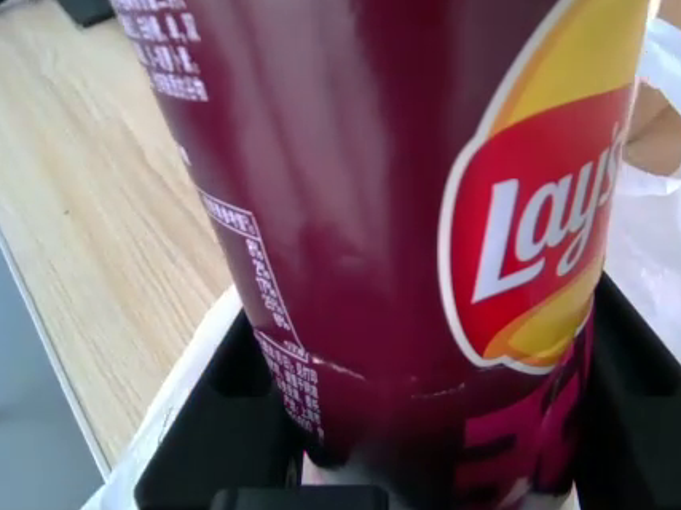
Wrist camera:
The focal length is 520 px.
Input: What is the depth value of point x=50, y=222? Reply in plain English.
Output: Point x=50, y=222 sits about 434 mm away.
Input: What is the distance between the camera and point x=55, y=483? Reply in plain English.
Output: Roughly 1295 mm from the viewpoint.
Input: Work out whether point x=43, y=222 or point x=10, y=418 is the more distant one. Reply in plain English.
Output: point x=10, y=418
